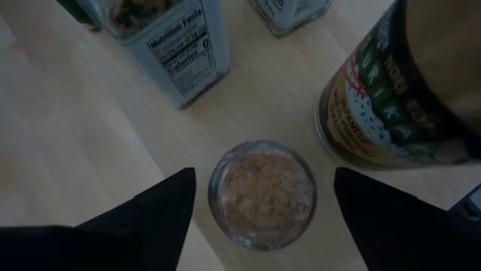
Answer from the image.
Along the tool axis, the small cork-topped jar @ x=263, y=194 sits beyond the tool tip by 0.012 metres.
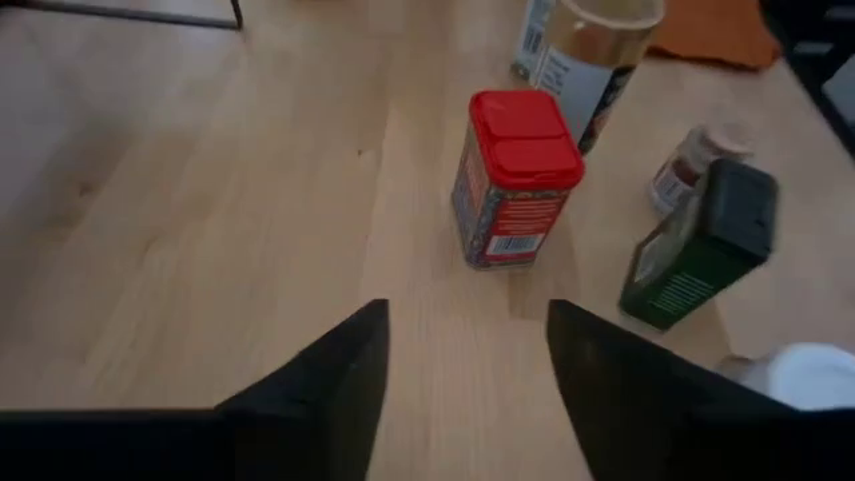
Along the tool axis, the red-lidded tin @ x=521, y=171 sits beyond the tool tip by 0.103 metres.
